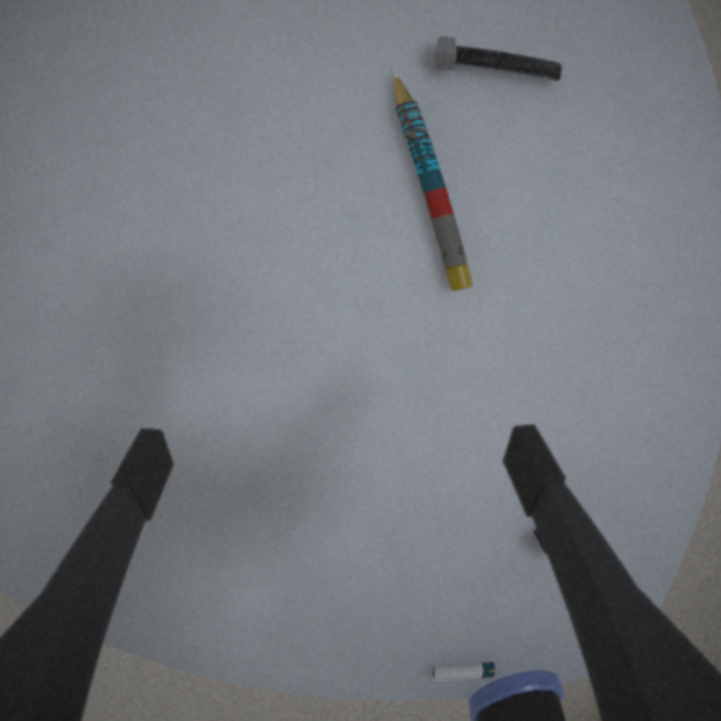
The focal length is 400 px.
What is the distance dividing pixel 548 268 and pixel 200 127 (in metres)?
0.21

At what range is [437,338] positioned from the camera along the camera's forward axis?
20.8 cm

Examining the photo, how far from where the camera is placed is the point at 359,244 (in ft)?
0.66

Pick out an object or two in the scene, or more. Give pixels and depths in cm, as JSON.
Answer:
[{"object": "marker", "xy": [432, 187], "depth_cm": 18.0}, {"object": "bolt", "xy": [493, 60], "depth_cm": 16.1}, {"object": "battery", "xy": [463, 671], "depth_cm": 25.2}]

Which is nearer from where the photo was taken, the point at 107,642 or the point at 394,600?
the point at 394,600

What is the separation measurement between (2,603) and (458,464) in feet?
9.01

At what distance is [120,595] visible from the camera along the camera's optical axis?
0.28m

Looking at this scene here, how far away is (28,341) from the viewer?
0.753ft

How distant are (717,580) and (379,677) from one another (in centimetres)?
166.5

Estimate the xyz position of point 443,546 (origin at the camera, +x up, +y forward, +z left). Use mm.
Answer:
(-120, 236, -54)

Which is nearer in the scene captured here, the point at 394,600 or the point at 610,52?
the point at 610,52

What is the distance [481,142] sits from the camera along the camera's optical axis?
0.18 m

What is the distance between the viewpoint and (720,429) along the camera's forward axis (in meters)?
0.21

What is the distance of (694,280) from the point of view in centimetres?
18.8

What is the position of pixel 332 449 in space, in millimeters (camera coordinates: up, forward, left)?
(-51, 226, 16)

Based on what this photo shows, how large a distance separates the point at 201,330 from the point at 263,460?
8.5 cm

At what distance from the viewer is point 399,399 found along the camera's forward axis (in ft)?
0.71
